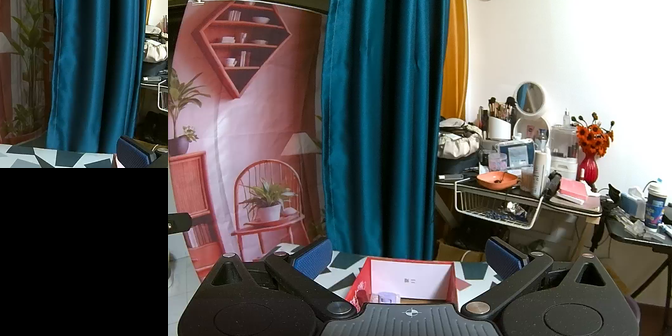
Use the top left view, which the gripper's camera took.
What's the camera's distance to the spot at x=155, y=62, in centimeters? 102.7
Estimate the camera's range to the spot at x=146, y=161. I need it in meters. 0.100
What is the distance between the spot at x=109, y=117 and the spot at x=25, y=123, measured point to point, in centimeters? 74.0
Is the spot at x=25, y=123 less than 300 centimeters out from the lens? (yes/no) yes
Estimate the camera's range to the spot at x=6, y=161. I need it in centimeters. 69.3
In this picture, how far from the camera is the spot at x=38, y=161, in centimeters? 71.2
